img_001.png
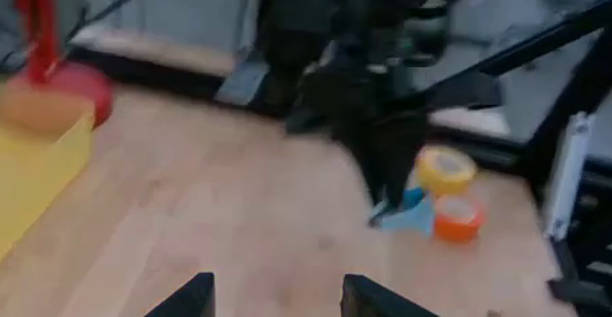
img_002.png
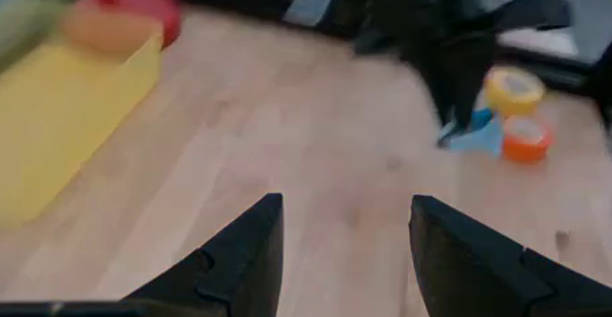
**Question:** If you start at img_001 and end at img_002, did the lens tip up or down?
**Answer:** Down

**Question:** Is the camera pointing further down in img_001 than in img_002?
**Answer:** No

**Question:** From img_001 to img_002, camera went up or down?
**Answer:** Down

